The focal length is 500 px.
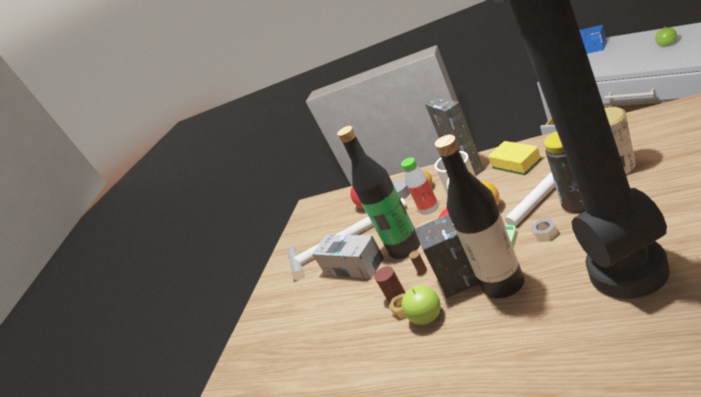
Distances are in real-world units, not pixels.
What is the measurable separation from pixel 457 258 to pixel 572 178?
253 mm

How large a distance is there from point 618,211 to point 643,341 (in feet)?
0.593

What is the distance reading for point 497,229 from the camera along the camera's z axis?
0.788 m

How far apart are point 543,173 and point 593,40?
1.125 m

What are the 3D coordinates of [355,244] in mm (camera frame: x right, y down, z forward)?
(10, 97, 1059)

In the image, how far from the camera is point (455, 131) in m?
1.120

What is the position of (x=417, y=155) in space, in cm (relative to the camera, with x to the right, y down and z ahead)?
(36.6, -23.8, 275.8)

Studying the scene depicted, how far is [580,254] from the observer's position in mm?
856

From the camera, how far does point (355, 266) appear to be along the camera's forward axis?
1.049 metres

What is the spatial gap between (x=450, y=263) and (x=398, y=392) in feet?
0.760

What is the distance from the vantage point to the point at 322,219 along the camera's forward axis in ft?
4.394

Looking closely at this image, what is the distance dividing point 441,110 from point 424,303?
457 millimetres

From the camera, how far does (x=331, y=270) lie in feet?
3.627

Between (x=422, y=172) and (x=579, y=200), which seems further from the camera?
(x=422, y=172)

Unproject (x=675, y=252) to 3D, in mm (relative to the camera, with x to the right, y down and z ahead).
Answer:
(503, 84, 776)

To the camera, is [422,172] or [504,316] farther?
[422,172]

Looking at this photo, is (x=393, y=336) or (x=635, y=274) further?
(x=393, y=336)

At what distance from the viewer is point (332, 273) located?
3.652ft

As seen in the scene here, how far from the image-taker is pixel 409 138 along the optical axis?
2.706 meters

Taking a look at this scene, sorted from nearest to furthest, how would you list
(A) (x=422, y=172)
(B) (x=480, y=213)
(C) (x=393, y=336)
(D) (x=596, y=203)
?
(D) (x=596, y=203) < (B) (x=480, y=213) < (C) (x=393, y=336) < (A) (x=422, y=172)

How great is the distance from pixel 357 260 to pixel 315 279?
15.1 cm

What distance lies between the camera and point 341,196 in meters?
1.395

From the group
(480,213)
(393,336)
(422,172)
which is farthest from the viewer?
(422,172)
